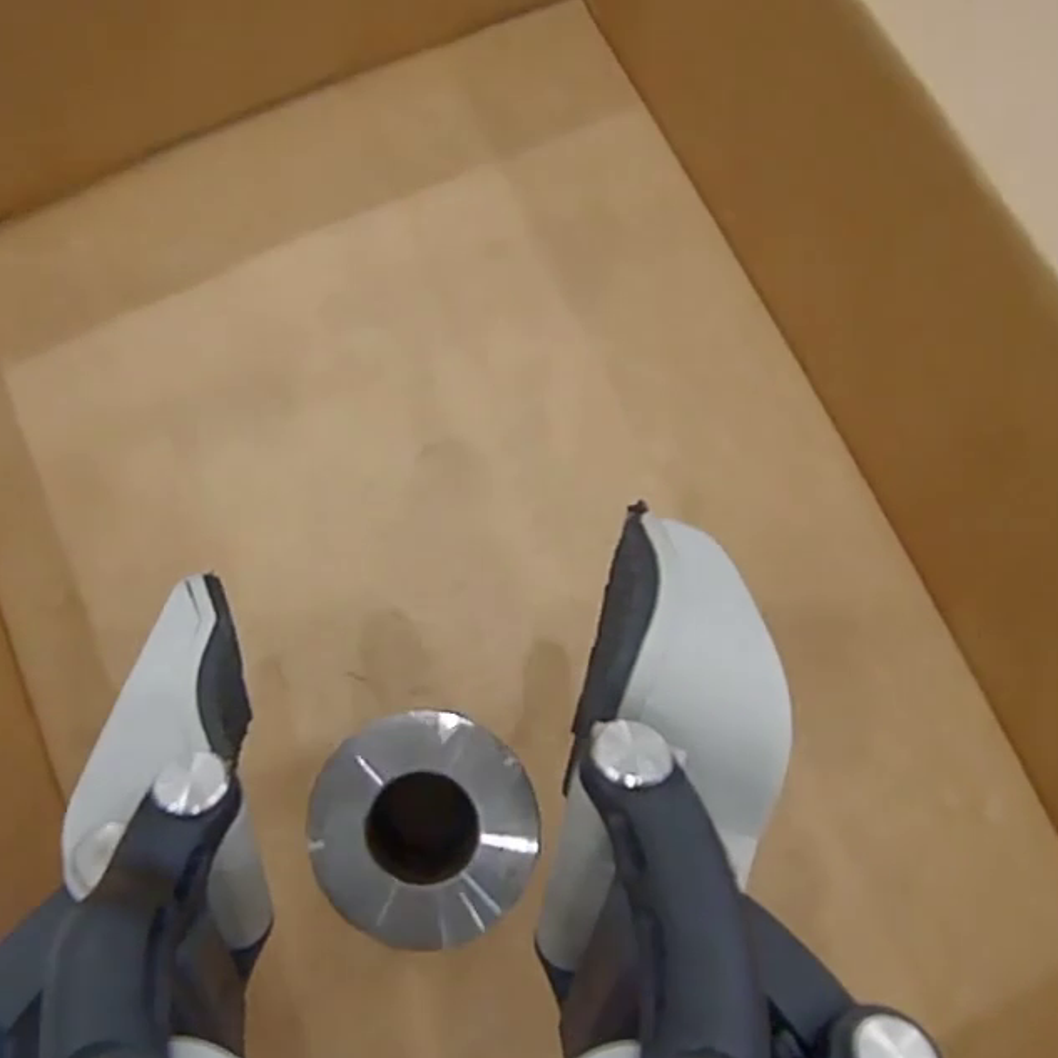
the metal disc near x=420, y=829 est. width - 4 cm
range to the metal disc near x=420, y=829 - 13 cm
